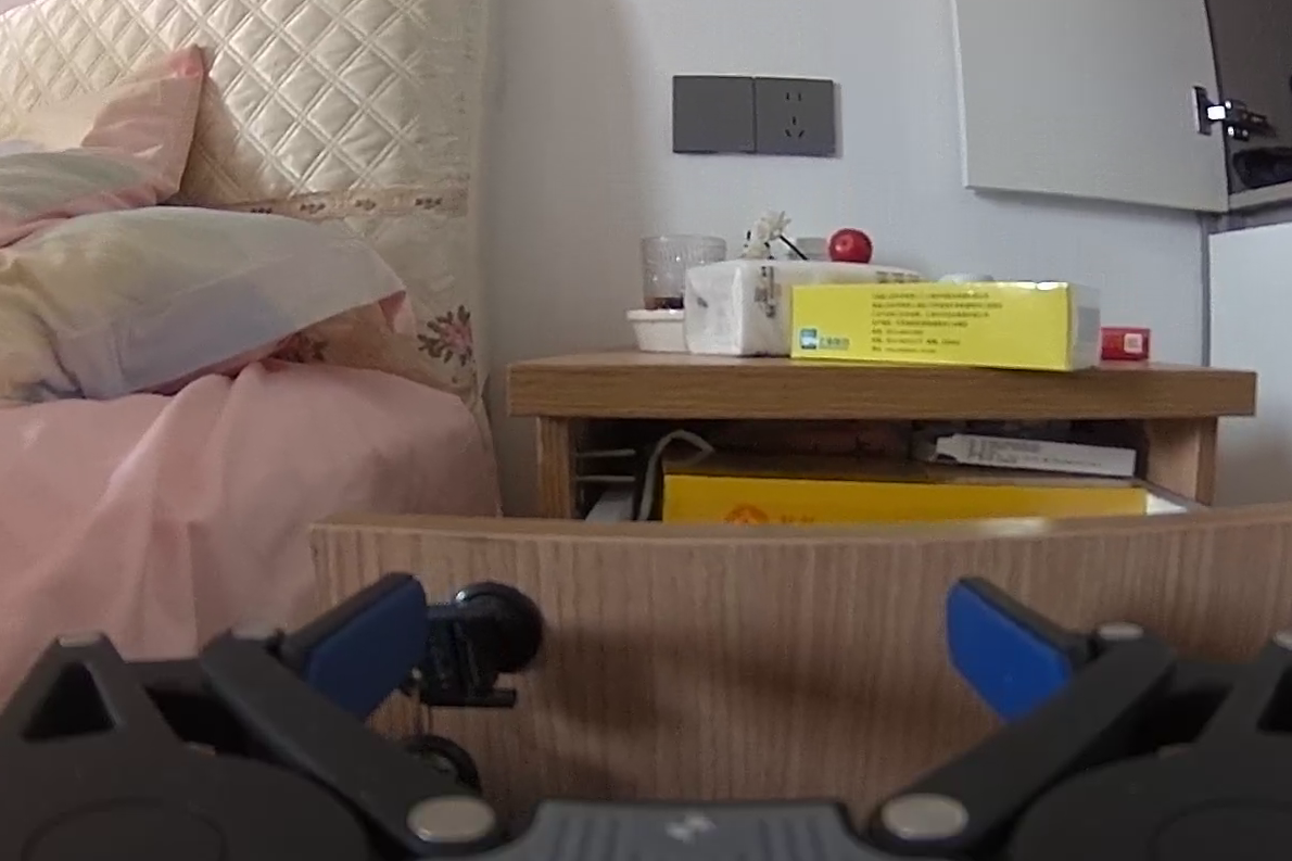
the large yellow box near <982, 326> width estimate - 3.9 cm.
lens-to-large yellow box near <982, 326> distance - 36.3 cm.
